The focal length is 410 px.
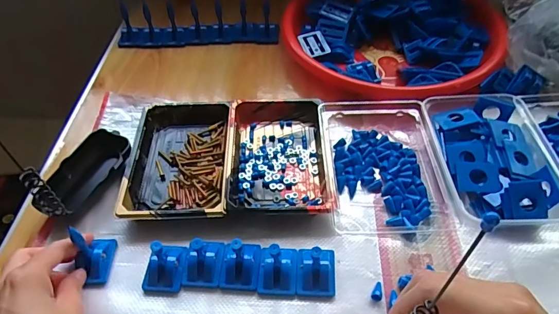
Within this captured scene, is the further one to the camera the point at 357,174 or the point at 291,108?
the point at 291,108

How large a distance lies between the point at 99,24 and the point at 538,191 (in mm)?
1048

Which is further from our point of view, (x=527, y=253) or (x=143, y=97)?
(x=143, y=97)

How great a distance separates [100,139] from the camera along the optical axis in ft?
1.527

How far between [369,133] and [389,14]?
0.700 ft

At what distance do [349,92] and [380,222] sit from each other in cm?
18.6

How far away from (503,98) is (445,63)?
0.293 ft

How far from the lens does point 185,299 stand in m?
0.366

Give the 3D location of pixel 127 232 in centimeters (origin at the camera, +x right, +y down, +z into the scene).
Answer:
(-15.4, 7.7, 42.0)

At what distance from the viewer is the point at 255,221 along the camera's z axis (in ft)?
1.375

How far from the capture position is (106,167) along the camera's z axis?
45.7 cm

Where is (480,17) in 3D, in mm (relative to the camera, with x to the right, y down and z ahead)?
(293, -203, 602)

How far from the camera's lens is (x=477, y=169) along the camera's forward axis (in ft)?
1.383

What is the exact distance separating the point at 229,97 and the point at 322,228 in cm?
22.8

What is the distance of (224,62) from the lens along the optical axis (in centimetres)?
60.0

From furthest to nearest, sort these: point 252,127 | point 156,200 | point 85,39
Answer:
point 85,39 → point 252,127 → point 156,200

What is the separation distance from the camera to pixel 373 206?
426mm

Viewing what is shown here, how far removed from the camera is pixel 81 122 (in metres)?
0.533

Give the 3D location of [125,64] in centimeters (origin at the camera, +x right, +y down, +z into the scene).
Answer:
(-22.5, -13.5, 60.4)

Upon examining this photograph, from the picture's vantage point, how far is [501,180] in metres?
0.421

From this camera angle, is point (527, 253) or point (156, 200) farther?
point (156, 200)

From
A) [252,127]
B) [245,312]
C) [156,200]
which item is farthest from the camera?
[252,127]

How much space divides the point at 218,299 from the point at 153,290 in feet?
0.197
